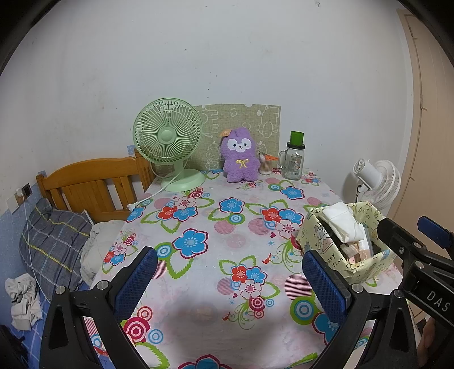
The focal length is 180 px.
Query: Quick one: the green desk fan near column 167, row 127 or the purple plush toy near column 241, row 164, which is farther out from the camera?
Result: It's the purple plush toy.
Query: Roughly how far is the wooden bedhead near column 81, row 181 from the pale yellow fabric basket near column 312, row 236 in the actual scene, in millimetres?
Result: Estimated: 1037 millimetres.
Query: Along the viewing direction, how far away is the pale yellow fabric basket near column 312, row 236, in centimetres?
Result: It's 29.6 centimetres away.
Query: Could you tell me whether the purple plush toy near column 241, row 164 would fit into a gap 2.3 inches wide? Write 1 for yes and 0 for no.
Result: 0
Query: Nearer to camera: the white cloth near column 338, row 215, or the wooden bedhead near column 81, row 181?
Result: The white cloth sits closer.
